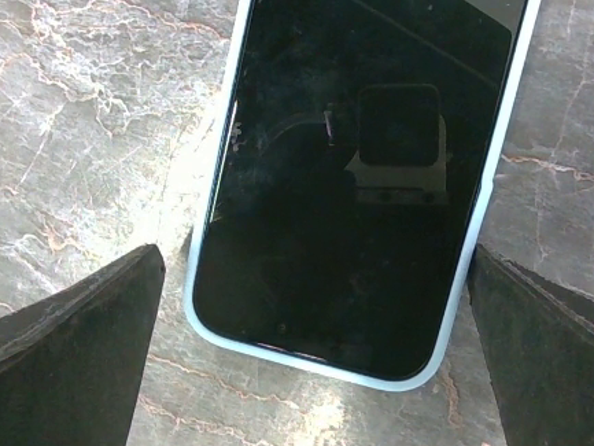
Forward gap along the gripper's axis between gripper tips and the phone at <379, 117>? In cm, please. Around 2.5 centimeters forward.
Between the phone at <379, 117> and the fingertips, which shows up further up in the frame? The phone at <379, 117> is further up in the frame.
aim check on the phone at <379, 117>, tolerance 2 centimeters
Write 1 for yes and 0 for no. 0
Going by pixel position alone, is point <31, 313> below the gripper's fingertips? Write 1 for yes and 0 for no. 1.
